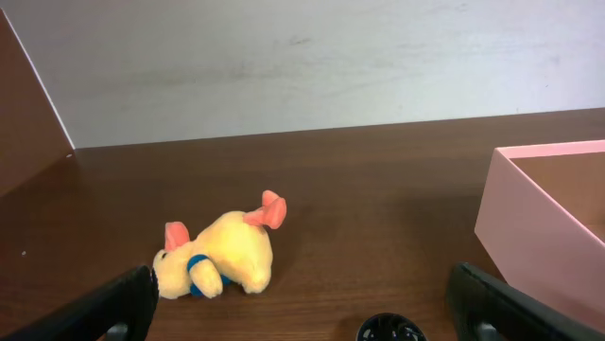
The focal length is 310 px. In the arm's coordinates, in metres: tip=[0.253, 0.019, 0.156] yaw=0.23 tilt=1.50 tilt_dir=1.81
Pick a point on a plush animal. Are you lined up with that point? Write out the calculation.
Plush animal: pixel (228, 256)
Spot straight below the gripper: below the picture
Error right in the picture ≈ -0.081 m
Error up in the picture ≈ 0.140 m
Picture right, in the arm's axes = (cos(yaw), sin(yaw)) = (cos(0.23), sin(0.23)) = (0.974, 0.228)
Picture up, in the arm's axes = (-sin(yaw), cos(yaw)) = (-0.228, 0.974)
Move = error right × picture right + error up × picture up = -0.081 × (0.974, 0.228) + 0.140 × (-0.228, 0.974) = (-0.111, 0.118) m
Goal = tip + move = (0.253, 0.019) + (-0.111, 0.118) = (0.142, 0.137) m
Distance to move = √((-0.111)² + 0.118²) = 0.162 m
Lined up (within 0.02 m)? 0.162 ≥ 0.02, so no
